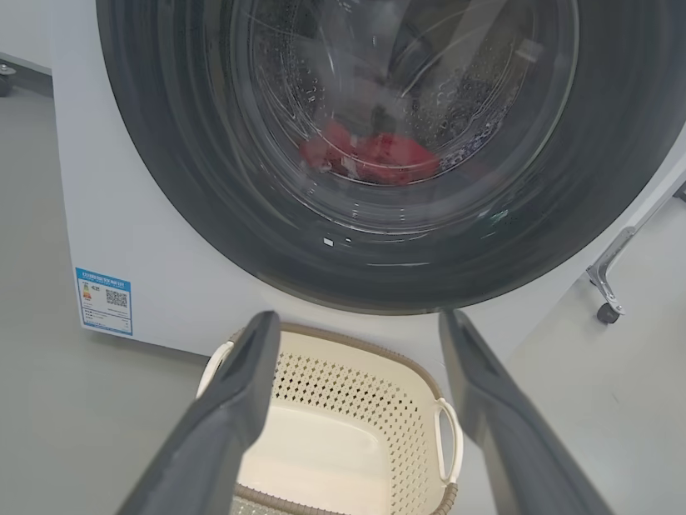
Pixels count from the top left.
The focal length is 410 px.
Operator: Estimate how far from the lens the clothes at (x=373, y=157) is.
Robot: Roughly 463 millimetres from the viewpoint.
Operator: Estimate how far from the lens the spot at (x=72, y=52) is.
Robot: Roughly 330 millimetres from the viewpoint.
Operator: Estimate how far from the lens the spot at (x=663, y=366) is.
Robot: Roughly 1020 millimetres from the viewpoint.
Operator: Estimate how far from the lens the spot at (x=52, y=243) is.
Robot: Roughly 654 millimetres from the viewpoint.
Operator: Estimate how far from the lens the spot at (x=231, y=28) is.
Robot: Roughly 337 millimetres from the viewpoint.
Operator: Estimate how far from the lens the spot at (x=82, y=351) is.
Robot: Roughly 530 millimetres from the viewpoint.
